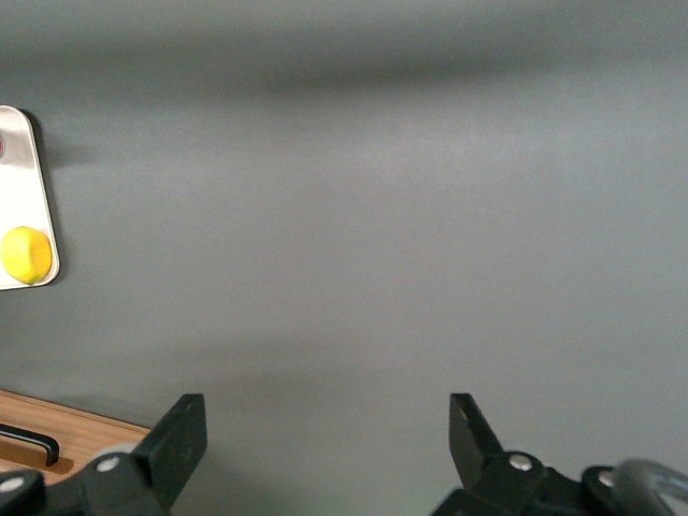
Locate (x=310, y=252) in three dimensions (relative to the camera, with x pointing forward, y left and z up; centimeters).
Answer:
(62.0, 5.9, 0.4)

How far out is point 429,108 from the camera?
587 millimetres

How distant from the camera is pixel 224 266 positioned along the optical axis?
62.5 cm

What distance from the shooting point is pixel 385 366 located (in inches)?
25.46

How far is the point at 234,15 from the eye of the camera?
56.9cm

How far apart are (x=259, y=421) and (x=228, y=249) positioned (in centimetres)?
27.2

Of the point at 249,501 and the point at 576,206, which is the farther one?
the point at 249,501

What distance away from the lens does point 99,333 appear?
64.4 centimetres

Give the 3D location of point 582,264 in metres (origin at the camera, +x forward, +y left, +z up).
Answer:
(0.619, -0.334, -0.014)

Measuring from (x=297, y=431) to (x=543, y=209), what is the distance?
0.495m

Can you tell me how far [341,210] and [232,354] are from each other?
273 millimetres

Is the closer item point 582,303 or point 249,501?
point 582,303

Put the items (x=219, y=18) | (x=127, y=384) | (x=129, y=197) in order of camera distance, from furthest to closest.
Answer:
(x=127, y=384), (x=129, y=197), (x=219, y=18)

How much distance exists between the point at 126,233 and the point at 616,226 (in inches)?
27.58

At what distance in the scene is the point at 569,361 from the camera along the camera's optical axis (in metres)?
0.644

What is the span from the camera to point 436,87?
22.93 inches

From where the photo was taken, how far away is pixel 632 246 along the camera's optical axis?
61.6 cm

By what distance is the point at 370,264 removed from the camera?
0.622m

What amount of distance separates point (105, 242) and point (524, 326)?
2.045ft

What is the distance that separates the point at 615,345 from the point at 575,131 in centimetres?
32.0

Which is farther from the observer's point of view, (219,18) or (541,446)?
(541,446)

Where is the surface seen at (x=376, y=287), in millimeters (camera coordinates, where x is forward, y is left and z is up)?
(627, -38, -48)

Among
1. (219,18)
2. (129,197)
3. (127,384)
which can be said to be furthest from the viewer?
(127,384)
